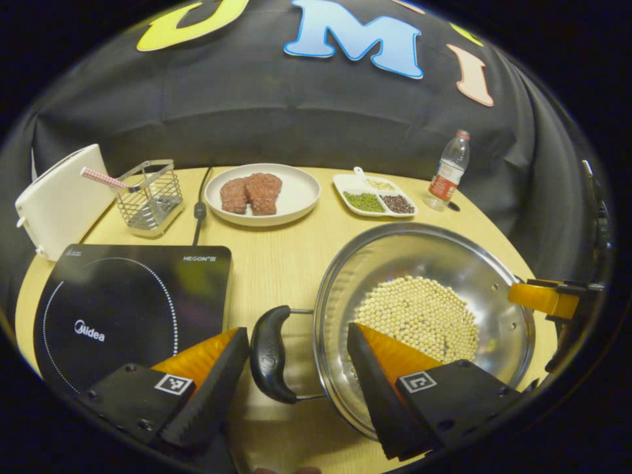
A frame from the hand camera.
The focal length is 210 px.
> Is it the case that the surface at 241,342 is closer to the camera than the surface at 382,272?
Yes
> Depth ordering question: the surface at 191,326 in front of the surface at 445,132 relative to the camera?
Yes
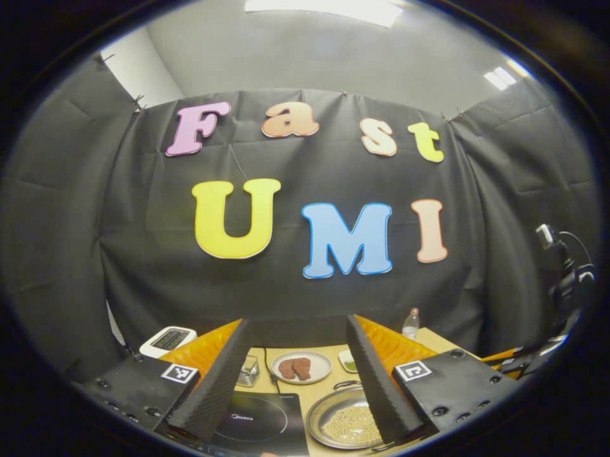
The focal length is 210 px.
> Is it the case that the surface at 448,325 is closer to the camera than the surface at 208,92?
Yes
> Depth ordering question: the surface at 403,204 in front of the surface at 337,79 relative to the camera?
Yes
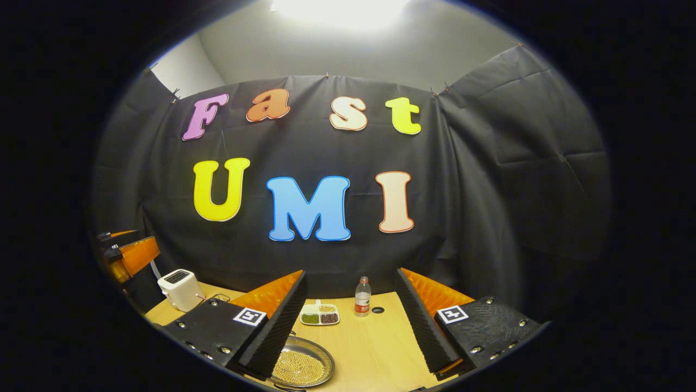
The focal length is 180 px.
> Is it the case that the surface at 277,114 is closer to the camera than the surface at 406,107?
Yes
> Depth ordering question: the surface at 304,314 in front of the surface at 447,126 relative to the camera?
Yes
